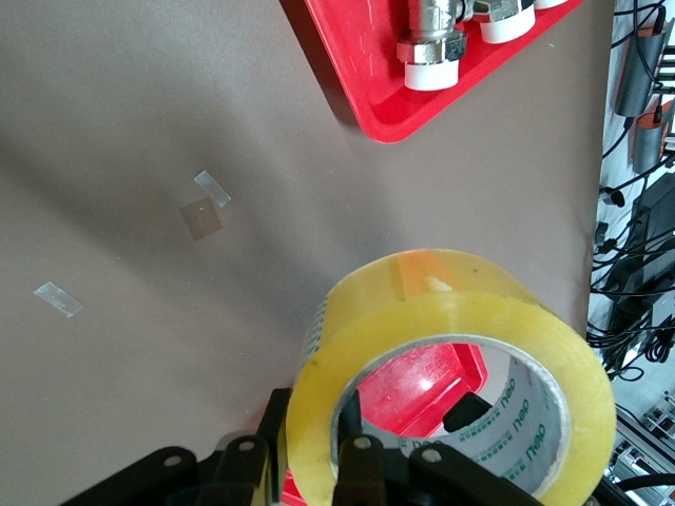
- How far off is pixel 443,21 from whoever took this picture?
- 28.1 cm
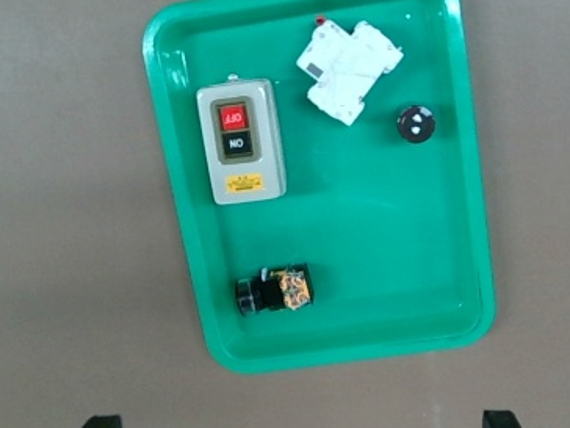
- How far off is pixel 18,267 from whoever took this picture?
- 60.8 cm
